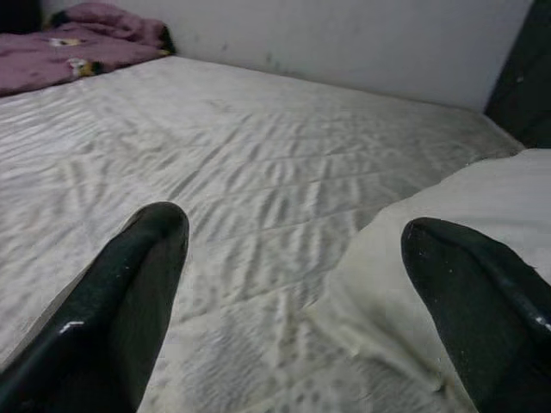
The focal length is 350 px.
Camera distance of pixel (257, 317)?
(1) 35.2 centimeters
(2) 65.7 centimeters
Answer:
1
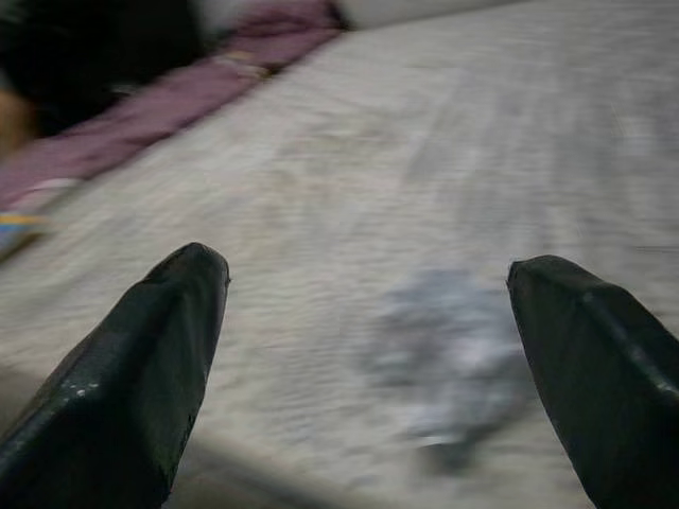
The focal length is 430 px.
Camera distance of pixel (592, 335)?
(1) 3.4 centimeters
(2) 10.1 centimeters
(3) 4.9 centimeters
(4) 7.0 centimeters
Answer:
4
